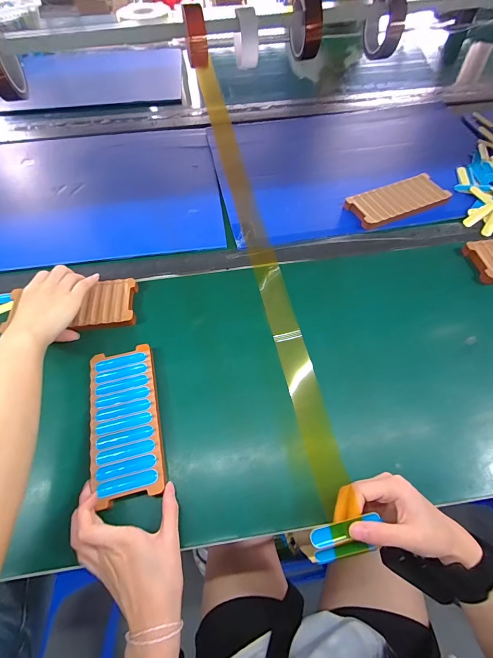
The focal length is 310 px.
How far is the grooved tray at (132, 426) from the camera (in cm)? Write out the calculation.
Edge pixels: (115, 354), (130, 495)
True size ≈ 16.3 cm
Apparent size = √((130 − 115)² + (495 − 354)²) = 142 px
Distance = focal length × true size ÷ apparent size = 310 × 16.3 ÷ 142 = 35.6 cm
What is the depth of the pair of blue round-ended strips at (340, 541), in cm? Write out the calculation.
Edge pixels: (310, 541), (381, 521)
True size ≈ 6.3 cm
Apparent size = √((381 − 310)² + (541 − 521)²) = 74 px
Distance = focal length × true size ÷ apparent size = 310 × 6.3 ÷ 74 = 26.4 cm
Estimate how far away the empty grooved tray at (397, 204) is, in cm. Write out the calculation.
Edge pixels: (344, 207), (451, 194)
True size ≈ 19.3 cm
Apparent size = √((451 − 344)² + (207 − 194)²) = 108 px
Distance = focal length × true size ÷ apparent size = 310 × 19.3 ÷ 108 = 55.4 cm
